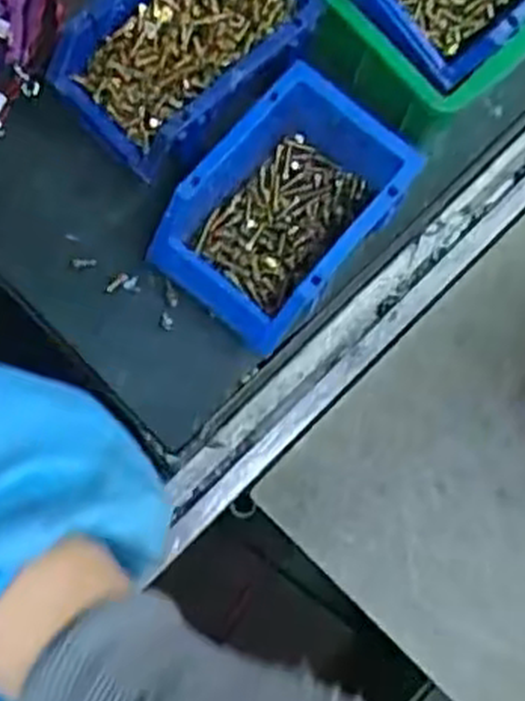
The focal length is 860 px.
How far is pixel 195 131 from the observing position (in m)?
0.578

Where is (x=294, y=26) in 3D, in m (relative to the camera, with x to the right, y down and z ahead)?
(0.021, -0.215, 0.587)

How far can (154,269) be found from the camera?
59.3 centimetres

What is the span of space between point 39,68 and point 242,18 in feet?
0.494

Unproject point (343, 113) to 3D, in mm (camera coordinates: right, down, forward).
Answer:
(52, -151, 564)

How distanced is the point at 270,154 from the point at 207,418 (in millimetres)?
193

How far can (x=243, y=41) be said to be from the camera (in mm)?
594

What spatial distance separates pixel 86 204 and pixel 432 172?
0.248 metres

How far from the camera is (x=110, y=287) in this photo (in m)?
0.604

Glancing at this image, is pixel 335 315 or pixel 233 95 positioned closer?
pixel 233 95

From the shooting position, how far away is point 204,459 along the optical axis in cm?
59.9

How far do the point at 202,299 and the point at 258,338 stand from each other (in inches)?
1.81

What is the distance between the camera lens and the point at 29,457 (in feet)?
0.913

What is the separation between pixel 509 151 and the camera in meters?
0.673

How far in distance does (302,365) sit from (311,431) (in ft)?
0.162

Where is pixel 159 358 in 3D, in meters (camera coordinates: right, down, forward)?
(-0.072, 0.006, 0.597)

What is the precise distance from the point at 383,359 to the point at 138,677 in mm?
418

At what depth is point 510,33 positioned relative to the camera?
0.562 m

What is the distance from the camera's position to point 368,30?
1.878ft
